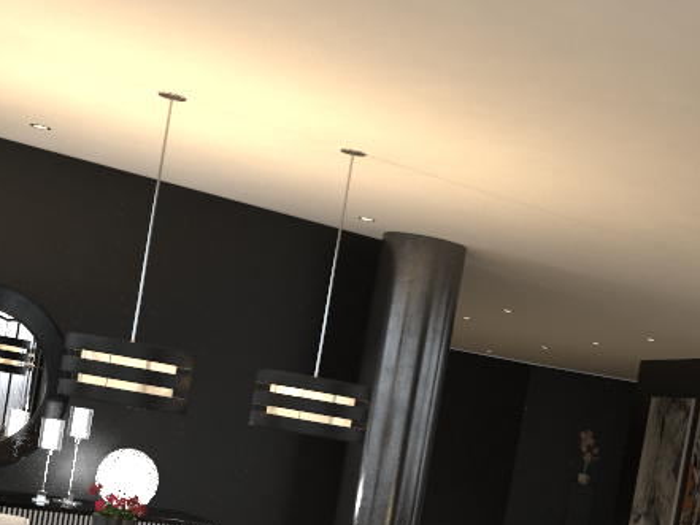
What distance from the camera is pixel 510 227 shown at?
8017 millimetres

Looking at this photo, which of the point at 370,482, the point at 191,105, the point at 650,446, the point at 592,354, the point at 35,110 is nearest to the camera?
the point at 191,105

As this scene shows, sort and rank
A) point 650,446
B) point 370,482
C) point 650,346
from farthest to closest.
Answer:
point 650,446, point 650,346, point 370,482

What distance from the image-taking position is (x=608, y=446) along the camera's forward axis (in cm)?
1994

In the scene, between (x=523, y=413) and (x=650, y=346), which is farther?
(x=523, y=413)

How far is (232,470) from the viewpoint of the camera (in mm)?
9005

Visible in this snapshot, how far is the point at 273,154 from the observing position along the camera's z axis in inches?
282

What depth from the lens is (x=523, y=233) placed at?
8.16 metres

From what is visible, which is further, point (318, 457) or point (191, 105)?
point (318, 457)

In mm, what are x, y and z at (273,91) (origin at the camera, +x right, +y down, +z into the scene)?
(-289, -657, 5752)

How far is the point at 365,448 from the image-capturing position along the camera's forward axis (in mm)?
8900

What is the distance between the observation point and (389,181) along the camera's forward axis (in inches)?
287

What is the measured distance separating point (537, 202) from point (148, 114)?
6.22 feet

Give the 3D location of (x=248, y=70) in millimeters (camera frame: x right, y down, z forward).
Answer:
(-368, -699, 5490)

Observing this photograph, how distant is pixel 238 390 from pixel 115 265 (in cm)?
111

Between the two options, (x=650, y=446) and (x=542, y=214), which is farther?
(x=650, y=446)

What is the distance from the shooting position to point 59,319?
8460 millimetres

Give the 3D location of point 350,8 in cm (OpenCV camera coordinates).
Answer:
(1, -75, 442)

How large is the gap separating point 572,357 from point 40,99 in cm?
1154

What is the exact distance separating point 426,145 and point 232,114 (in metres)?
0.86

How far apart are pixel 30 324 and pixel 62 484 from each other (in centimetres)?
96

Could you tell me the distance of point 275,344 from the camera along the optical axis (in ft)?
30.1

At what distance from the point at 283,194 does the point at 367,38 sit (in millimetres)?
3748
